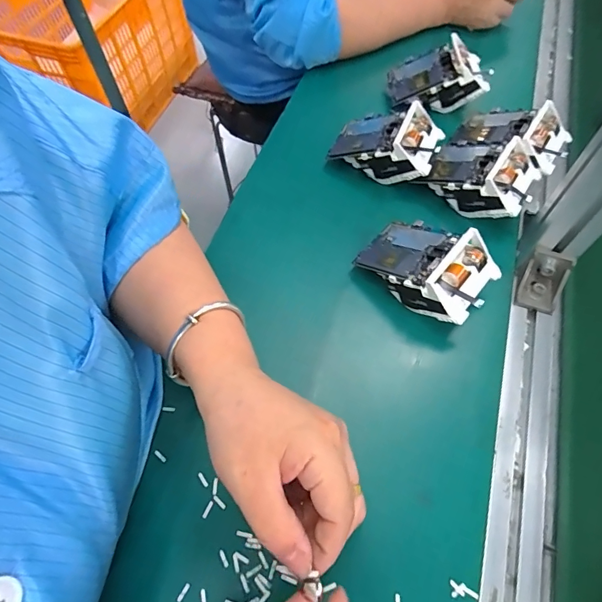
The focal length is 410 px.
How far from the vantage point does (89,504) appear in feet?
0.698

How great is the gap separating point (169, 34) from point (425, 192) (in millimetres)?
1600

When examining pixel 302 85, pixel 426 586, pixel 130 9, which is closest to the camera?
pixel 426 586

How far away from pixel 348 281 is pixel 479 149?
0.661 feet

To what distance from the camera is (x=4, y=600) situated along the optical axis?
170 mm

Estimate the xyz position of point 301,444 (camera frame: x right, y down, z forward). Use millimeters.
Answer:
(1, 71, 204)

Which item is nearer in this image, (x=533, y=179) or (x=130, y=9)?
(x=533, y=179)

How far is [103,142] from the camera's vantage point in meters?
0.258

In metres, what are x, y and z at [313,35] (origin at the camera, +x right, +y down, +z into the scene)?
(0.017, -0.347, 0.536)

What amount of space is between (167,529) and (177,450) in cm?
5.5

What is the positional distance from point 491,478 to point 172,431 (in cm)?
25.5

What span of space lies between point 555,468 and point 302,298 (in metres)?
0.260

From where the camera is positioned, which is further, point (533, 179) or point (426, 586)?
point (533, 179)

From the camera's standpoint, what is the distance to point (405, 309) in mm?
382

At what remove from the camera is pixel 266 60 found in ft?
2.382

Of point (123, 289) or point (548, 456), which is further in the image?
point (548, 456)

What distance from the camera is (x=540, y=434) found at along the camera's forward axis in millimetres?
327

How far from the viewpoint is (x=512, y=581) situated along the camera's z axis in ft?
0.952

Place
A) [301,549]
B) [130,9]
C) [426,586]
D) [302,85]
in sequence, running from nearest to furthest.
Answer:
[301,549] < [426,586] < [302,85] < [130,9]

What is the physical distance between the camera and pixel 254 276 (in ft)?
1.424

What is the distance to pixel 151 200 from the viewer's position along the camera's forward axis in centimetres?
29.9

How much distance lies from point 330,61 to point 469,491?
544mm

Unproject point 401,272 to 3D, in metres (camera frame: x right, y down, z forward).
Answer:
(0.088, -0.025, 0.355)
